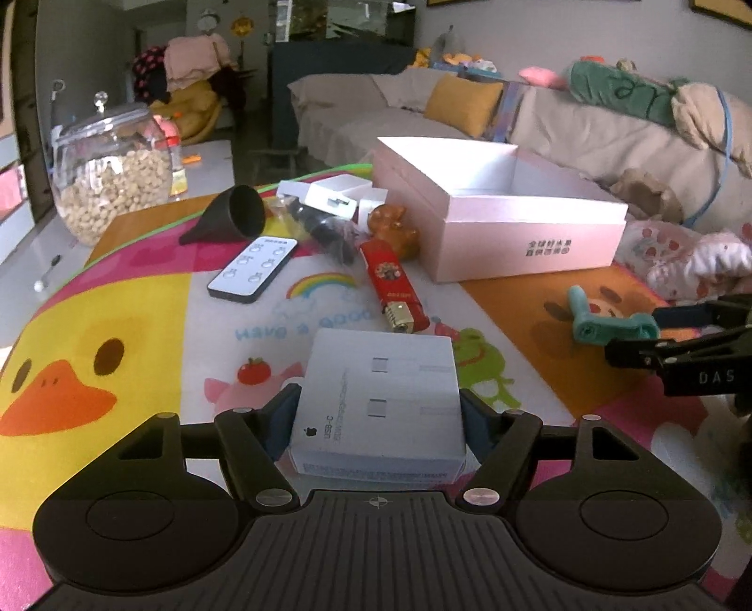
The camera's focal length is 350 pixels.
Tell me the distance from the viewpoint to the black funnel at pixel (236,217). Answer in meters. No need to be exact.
0.27 meters.
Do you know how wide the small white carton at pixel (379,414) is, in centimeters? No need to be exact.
6 centimeters.
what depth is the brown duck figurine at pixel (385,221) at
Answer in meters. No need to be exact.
0.27 meters.
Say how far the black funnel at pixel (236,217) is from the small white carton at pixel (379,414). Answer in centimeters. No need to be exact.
22 centimeters.
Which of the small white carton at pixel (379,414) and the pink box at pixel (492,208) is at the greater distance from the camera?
The pink box.
